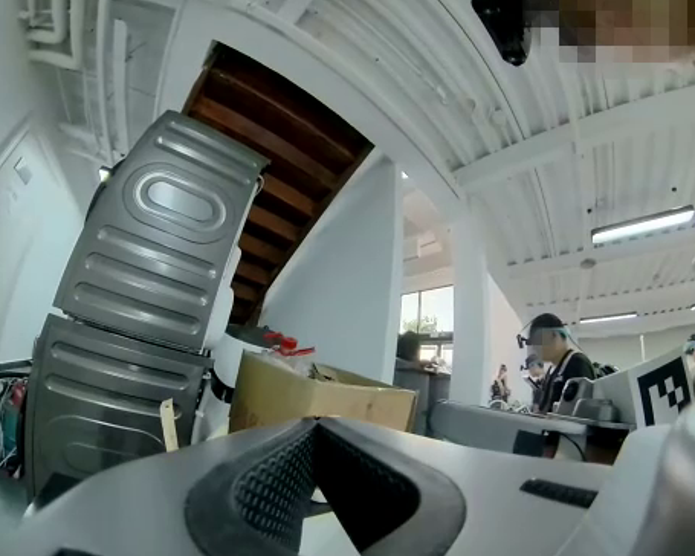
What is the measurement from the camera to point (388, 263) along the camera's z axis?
1.343 metres

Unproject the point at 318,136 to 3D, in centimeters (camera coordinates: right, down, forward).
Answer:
(-18.4, -102.4, 155.2)

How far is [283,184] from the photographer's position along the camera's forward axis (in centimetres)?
178.1

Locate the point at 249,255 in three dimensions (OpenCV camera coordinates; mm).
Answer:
(-936, -230, 2107)

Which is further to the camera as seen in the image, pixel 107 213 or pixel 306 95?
pixel 306 95

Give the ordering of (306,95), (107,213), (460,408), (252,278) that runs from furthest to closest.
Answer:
(252,278)
(306,95)
(107,213)
(460,408)

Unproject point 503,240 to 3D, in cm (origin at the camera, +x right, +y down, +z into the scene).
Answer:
(192.5, -49.4, 265.6)

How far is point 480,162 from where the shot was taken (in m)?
1.770

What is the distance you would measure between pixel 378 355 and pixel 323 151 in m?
1.498

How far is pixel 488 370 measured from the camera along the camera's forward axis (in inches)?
60.73

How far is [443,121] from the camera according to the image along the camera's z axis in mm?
1555

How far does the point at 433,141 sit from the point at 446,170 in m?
0.258

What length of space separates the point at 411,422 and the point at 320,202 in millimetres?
1742

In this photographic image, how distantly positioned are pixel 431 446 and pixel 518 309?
5.412m

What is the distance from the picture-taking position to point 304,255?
217.9cm

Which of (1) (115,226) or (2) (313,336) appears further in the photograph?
(2) (313,336)

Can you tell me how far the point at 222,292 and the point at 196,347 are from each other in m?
0.213

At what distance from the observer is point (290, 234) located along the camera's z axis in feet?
6.603

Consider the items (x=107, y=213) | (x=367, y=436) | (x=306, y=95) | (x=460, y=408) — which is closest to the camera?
(x=367, y=436)

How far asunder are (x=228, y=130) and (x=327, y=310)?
143.2 centimetres

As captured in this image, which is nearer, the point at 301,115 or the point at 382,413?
the point at 382,413

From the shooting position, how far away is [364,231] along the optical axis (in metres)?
1.626

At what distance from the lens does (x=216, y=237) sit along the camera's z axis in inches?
28.12
